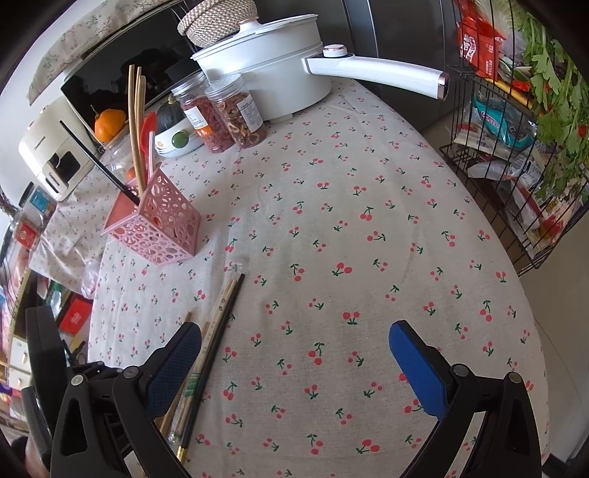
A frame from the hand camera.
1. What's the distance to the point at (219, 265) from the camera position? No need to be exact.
24 cm
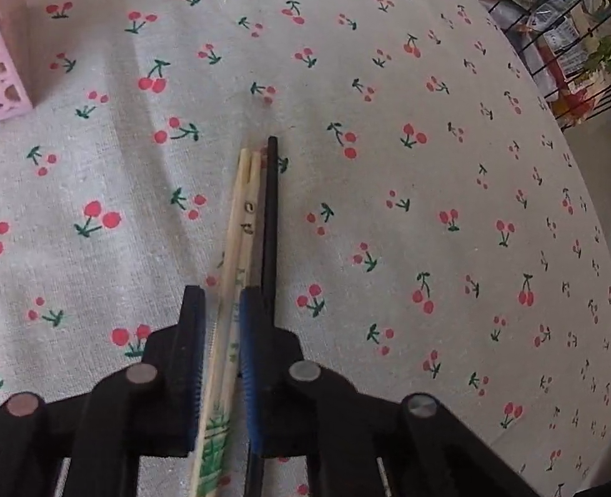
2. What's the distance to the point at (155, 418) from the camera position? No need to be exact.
7 cm
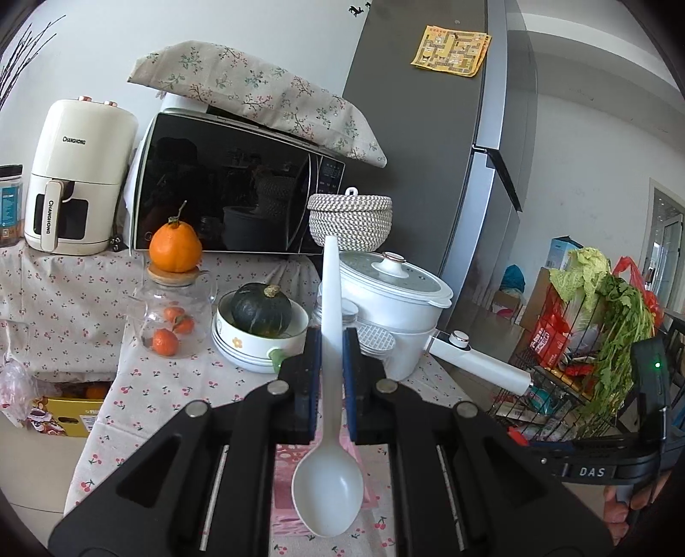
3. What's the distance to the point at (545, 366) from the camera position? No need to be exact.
36 cm
